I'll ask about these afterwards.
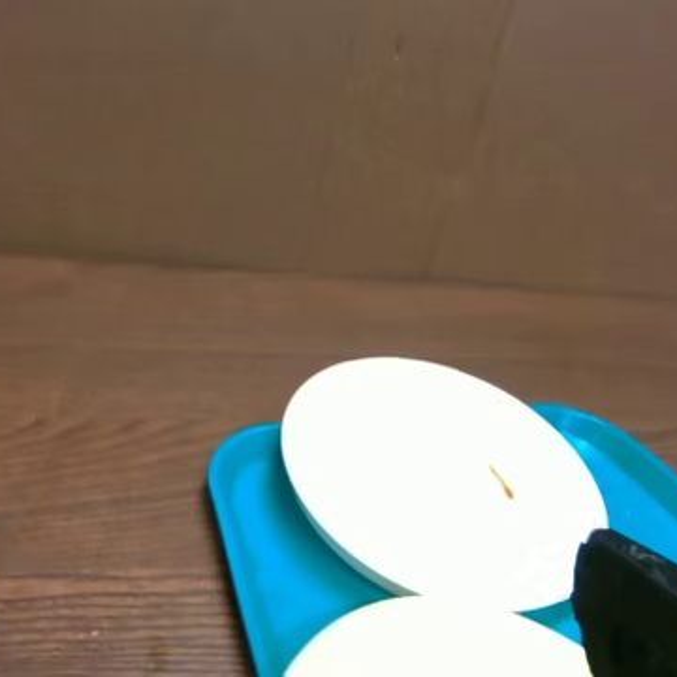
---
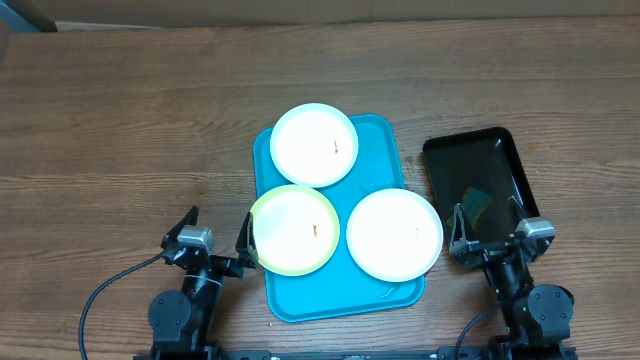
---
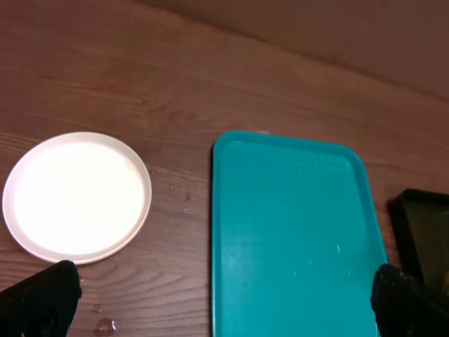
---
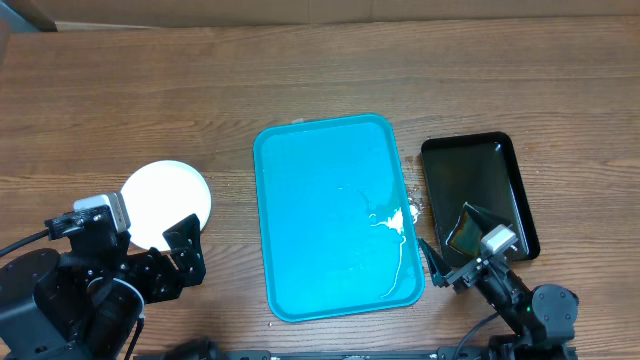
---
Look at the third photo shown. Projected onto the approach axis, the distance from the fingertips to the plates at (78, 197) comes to 11.4 in.
